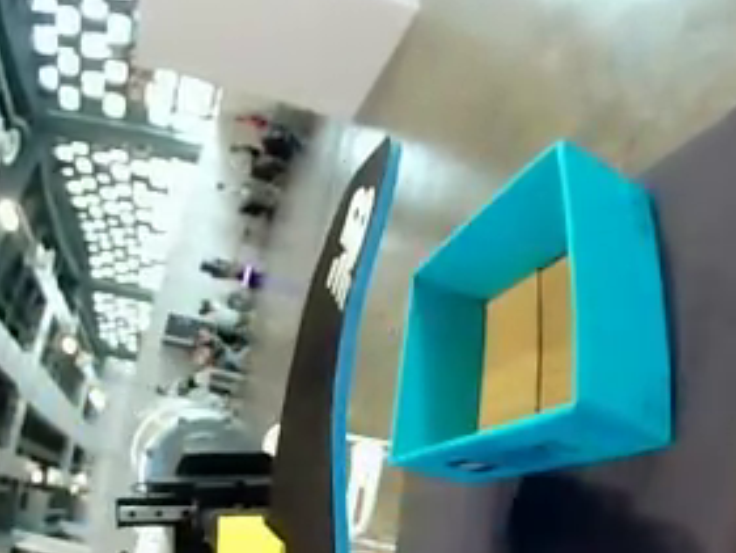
**Question:** Between the surface at 462,420 and the insole at pixel 328,444, which is at greater depth? Answer in JSON.
**Answer:** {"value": "surface at 462,420"}

**Question:** Find the difference in distance from the camera, the surface at 53,321 versus the surface at 501,35. In m, please. Answer in JSON.
**Answer:** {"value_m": 4.43}

**Question:** I'd like the distance from the camera to the surface at 423,11. In m, please. Answer in JSON.
**Answer:** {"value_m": 5.07}

**Question:** Give the depth of the surface at 289,77 relative to the camera. In m, please. Answer in JSON.
**Answer:** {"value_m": 6.31}

**Question:** In this photo, does the surface at 98,27 lie less than 4.1 metres from the point the shot was taken from? Answer in JSON.
**Answer:** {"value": false}

